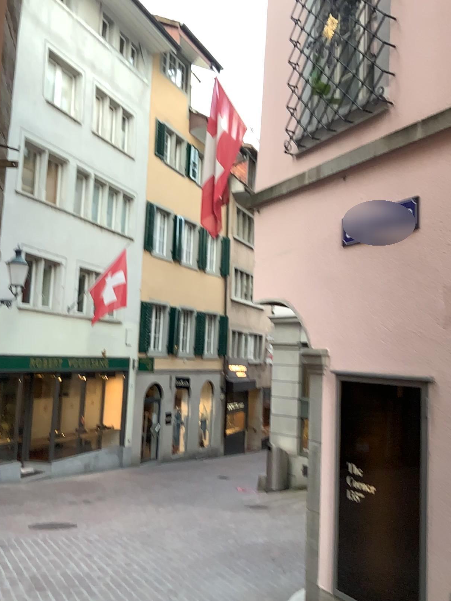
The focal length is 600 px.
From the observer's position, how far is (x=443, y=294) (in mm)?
3594

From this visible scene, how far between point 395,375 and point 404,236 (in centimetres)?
91

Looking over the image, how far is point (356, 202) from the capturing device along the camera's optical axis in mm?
4392

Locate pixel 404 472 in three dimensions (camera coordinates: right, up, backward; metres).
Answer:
(1.11, -1.07, -3.73)

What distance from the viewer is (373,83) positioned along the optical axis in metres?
4.28

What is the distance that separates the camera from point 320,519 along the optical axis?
4472 mm

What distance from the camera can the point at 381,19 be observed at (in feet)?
14.0

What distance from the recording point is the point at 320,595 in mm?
4417

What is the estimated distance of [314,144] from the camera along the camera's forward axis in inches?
190

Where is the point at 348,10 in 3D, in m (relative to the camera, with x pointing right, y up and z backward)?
(0.94, 2.22, -4.58)

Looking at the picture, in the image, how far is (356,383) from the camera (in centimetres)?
422

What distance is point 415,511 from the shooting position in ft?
11.9

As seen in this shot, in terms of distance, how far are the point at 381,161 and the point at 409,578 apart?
8.93 ft

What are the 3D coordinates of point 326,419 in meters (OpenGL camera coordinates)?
(0.76, -0.90, -4.53)
